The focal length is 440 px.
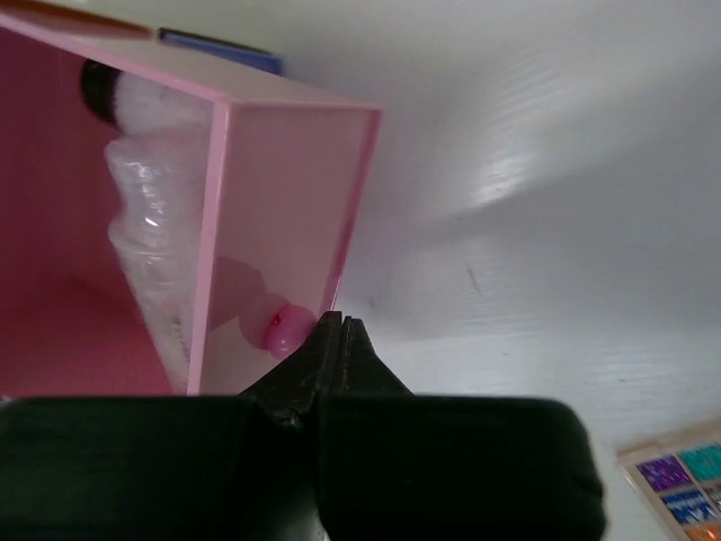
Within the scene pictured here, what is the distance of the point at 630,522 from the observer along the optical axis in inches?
8.96

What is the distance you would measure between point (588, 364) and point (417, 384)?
3.82 inches

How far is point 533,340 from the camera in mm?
228

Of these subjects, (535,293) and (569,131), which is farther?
(535,293)

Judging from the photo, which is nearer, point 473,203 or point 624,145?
point 624,145

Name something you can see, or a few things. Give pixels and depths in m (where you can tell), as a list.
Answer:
- dark cap (103, 85): 0.149 m
- small round pink knob (279, 327)
- crinkled clear tube (152, 215)

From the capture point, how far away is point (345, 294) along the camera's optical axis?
0.277 metres

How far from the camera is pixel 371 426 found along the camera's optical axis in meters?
0.033

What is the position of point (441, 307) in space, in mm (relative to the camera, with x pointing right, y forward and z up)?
(45, 248, -18)

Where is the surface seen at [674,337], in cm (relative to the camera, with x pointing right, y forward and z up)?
(14.1, 19.7, -2.8)

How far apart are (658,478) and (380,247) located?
7.13 inches

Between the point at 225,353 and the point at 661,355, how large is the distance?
192 millimetres

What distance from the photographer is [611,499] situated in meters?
0.030

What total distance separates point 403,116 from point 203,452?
21.9 centimetres

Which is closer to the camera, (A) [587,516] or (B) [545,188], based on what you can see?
(A) [587,516]

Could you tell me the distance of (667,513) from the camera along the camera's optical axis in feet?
0.708

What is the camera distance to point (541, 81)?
0.193 metres

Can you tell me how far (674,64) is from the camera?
17.0cm
